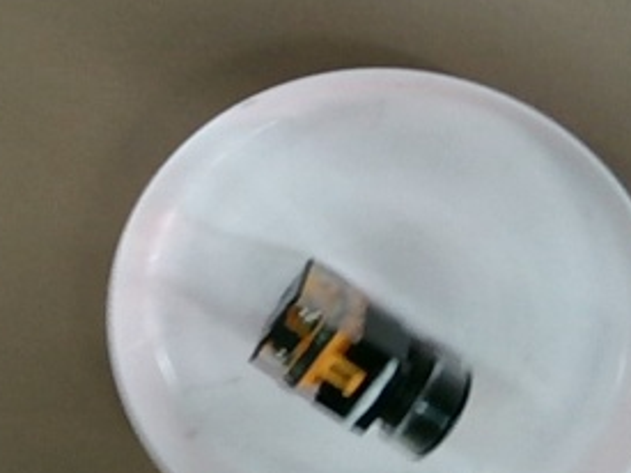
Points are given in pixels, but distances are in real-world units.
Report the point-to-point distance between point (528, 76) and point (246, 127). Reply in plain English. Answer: ~90 mm
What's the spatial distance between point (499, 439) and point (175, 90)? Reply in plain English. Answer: It's about 163 mm.
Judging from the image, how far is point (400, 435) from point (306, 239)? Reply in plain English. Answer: About 70 mm apart.
